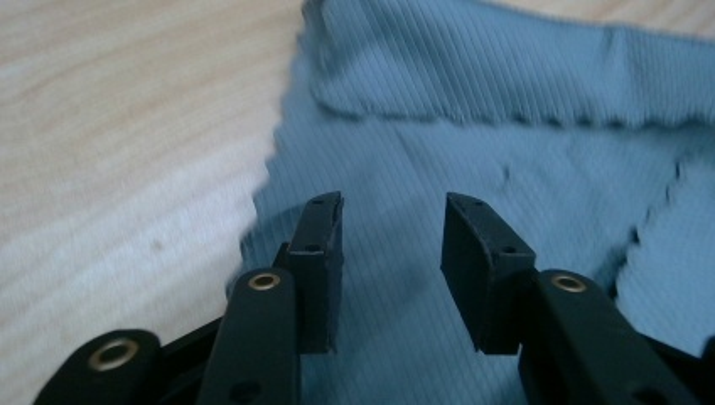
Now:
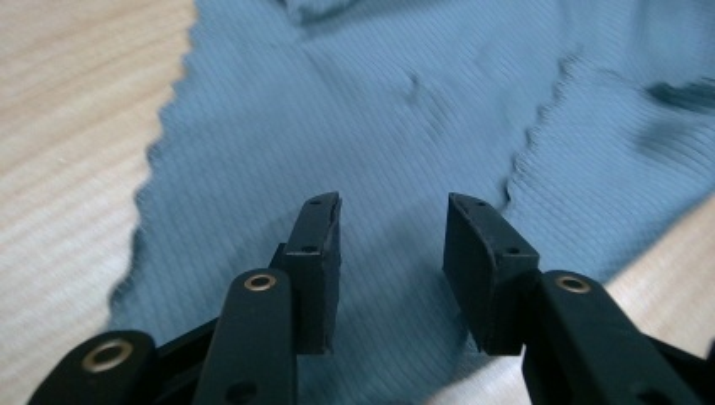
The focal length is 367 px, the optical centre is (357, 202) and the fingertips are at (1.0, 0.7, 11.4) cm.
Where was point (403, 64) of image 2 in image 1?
[495, 151]
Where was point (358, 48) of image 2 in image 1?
[450, 136]
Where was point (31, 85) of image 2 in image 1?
[126, 158]
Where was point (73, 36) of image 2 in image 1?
[165, 103]
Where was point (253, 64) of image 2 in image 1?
[345, 143]
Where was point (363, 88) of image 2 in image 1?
[453, 176]
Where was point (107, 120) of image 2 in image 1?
[201, 199]
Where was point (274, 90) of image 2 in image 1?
[363, 171]
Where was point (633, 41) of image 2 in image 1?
out of view
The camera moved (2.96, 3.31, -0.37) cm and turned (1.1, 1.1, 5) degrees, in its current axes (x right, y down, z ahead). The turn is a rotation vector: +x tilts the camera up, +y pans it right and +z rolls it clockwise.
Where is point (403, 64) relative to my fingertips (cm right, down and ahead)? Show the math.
Same point in image 1: (495, 151)
Lens distortion: small
Without the rotation = (495, 151) rotated by (-1.1, -1.1, -5) degrees = (482, 147)
Disparity in y = 147 - 64 = 83 px
Pixels from centre = 147 - 202 = -55 px
Depth = (focal length * move down - pixels from centre * move ahead) / disparity = (367 * 3.31 - (-55) * (-0.37)) / 83 = (1214.77 - 20.35) / 83 = 1194.42 / 83 = 14.4 cm
Right of the camera = (x - centre x) * depth / focal length = (403 - 357) * 14.4 / 367 = 1.8 cm
Down from the camera = (y - centre y) * depth / focal length = (64 - 202) * 14.4 / 367 = -5.4 cm
Offset = (right, down, depth) - fingertips = (1.8, -5.4, 14.4) - (1.0, 0.7, 11.4) = (0.8, -6.1, 3.0) cm
Between the fingers? no
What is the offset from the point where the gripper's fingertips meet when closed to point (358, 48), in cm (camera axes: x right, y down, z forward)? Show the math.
Same point in image 1: (450, 136)
Lens distortion: small
Without the rotation = (450, 136) rotated by (-1.1, -1.1, -5) degrees = (437, 136)
Disparity in y = 136 - 48 = 88 px
Pixels from centre = 136 - 202 = -66 px
Depth = (focal length * move down - pixels from centre * move ahead) / disparity = (367 * 3.31 - (-66) * (-0.37)) / 88 = (1214.77 - 24.42) / 88 = 1190.35 / 88 = 13.5 cm
Right of the camera = (x - centre x) * depth / focal length = (358 - 357) * 13.5 / 367 = 0.0 cm
Down from the camera = (y - centre y) * depth / focal length = (48 - 202) * 13.5 / 367 = -5.7 cm
Offset = (right, down, depth) - fingertips = (0.0, -5.7, 13.5) - (1.0, 0.7, 11.4) = (-1.0, -6.4, 2.1) cm
Between the fingers? no
